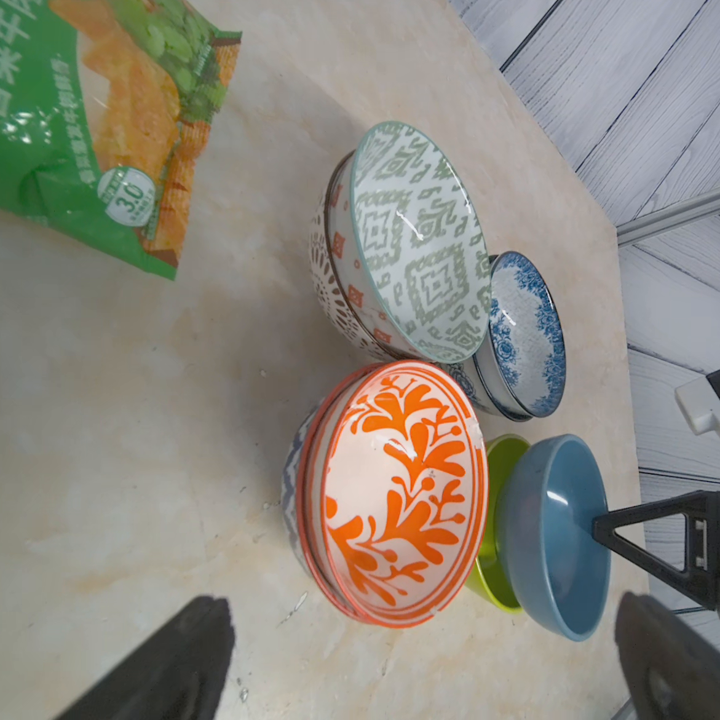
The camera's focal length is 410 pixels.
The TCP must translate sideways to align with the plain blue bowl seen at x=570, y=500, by 12 centimeters right.
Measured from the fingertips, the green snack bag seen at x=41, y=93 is 18 centimeters away.
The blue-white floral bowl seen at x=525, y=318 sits 28 centimeters from the gripper's fingertips.
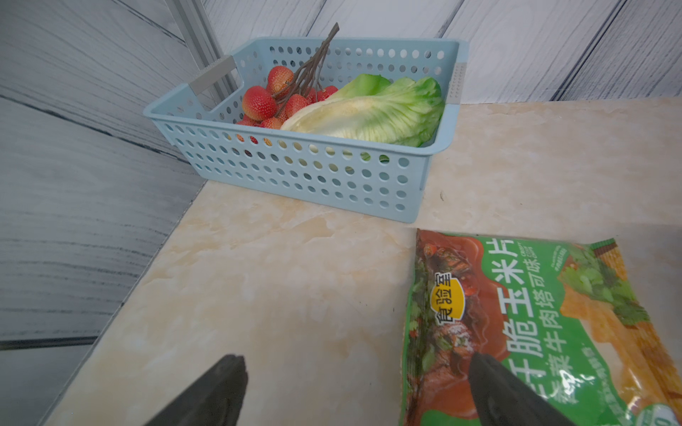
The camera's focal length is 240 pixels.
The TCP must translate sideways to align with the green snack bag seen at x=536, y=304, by 11 centimeters right.
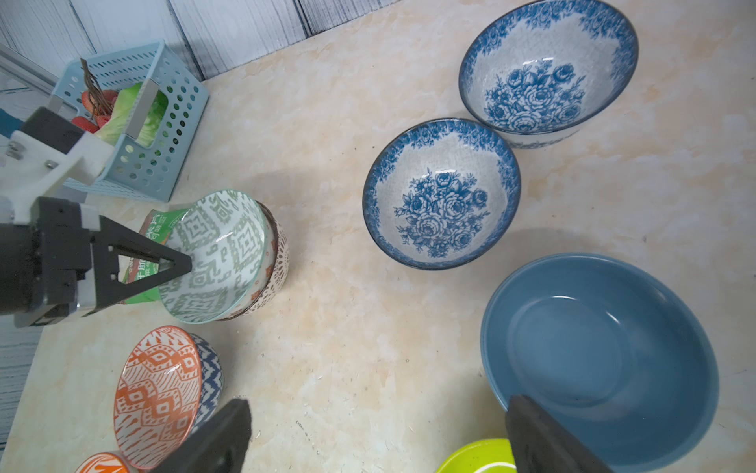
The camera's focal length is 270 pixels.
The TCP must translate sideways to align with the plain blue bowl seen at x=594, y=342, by 15 centimeters right.
